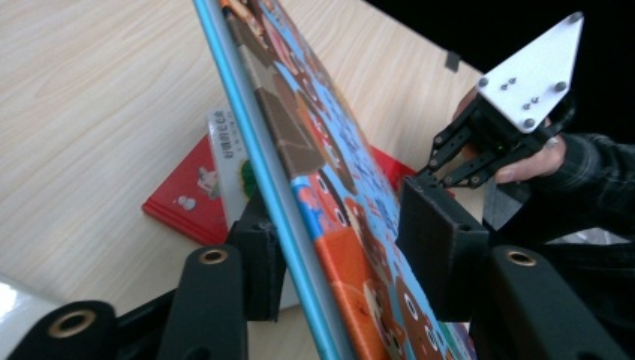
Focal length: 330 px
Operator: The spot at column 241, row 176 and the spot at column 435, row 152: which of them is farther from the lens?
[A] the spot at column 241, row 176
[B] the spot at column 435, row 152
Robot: [B]
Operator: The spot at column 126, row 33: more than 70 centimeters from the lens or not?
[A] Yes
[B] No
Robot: [B]
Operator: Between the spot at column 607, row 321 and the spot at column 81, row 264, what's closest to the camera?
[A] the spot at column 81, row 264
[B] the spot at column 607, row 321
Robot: [A]
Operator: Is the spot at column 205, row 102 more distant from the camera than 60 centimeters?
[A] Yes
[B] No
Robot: [B]
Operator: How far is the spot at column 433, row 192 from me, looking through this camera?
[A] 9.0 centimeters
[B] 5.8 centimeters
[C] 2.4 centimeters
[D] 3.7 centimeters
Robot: [A]
